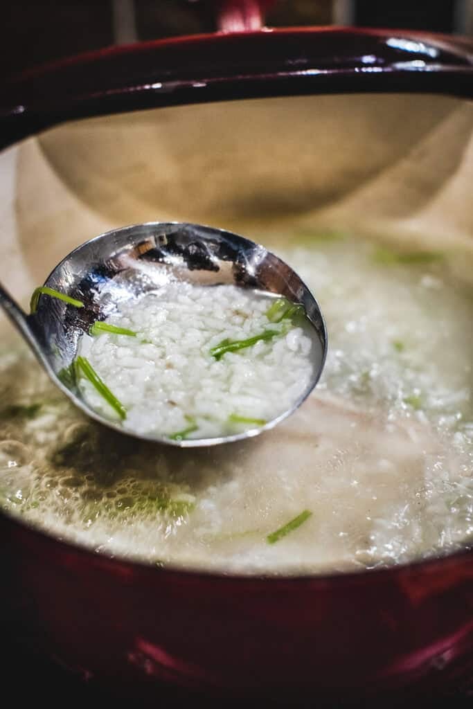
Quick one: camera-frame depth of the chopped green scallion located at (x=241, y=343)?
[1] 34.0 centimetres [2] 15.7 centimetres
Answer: [1] 34.0 centimetres
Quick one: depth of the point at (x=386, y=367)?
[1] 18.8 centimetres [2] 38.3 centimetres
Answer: [2] 38.3 centimetres
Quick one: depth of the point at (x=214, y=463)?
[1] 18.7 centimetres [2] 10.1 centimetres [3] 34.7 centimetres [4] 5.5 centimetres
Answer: [3] 34.7 centimetres
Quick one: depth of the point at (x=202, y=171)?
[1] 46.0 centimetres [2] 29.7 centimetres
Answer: [1] 46.0 centimetres
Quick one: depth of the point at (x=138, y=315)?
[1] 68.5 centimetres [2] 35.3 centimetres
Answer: [2] 35.3 centimetres
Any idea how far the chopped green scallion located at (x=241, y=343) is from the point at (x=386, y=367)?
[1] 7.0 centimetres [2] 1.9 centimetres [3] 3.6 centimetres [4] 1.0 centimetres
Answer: [1] 7.0 centimetres
